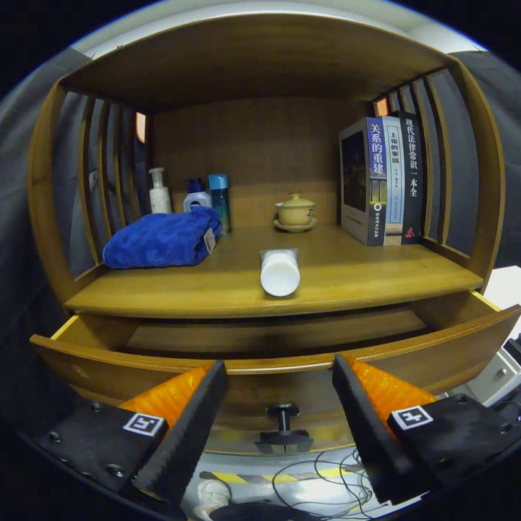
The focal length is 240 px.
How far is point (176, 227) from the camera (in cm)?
36.5
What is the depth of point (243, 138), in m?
0.49
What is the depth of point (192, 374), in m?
0.12
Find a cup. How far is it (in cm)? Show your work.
Pixel: (278, 259)
Edges: (260, 273), (298, 272)
Apparent span = √((298 - 260)² + (273 - 272)²) = 38 px
Physical span ≈ 3.8 cm
Distance = focal length · physical span / apparent span = 240 · 3.8 / 38 = 24.0 cm
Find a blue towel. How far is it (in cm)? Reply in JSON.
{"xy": [158, 243], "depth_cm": 32.5}
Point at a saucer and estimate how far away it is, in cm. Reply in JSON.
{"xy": [297, 229], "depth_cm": 49.6}
